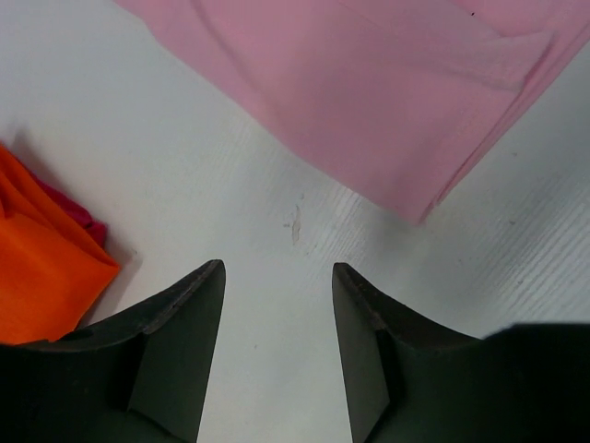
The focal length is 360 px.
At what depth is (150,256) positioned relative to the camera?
33.3cm

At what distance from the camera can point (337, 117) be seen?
9.54 inches

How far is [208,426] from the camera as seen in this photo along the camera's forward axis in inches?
13.20

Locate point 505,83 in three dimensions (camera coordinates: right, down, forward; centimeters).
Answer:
(12.1, -8.1, 20.1)

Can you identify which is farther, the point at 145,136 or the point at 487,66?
the point at 145,136

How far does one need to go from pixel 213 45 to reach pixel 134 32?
8.6cm

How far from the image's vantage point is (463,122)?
0.698ft

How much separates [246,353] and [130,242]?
0.152 m

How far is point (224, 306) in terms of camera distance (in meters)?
0.307

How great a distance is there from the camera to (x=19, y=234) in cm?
30.2

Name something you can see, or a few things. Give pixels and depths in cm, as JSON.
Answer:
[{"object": "orange t-shirt", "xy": [37, 287], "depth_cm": 30.3}, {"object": "pink t-shirt", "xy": [369, 92], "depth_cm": 23.2}]

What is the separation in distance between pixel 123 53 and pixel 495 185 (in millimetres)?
313

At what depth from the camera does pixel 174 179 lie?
30.9cm

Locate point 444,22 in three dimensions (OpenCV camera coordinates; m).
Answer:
(0.090, -0.120, 0.208)

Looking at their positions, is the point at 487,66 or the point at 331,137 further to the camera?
the point at 331,137

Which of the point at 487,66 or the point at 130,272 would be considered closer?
the point at 487,66

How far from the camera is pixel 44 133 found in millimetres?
367

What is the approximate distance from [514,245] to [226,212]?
0.203m
